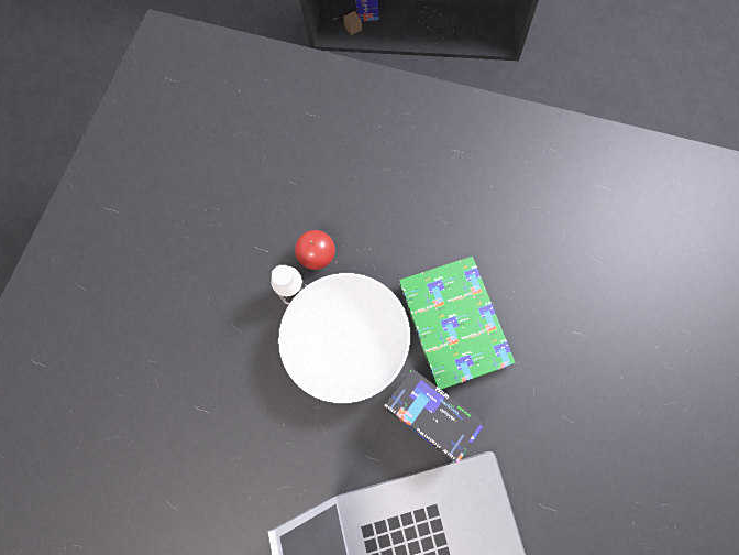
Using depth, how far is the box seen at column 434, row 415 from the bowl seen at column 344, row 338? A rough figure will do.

0.19 m

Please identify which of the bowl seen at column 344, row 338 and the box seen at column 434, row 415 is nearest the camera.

The box

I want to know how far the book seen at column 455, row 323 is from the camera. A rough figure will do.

0.81 m

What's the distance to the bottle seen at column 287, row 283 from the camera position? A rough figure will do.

0.77 m

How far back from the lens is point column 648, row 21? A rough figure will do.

1.76 m

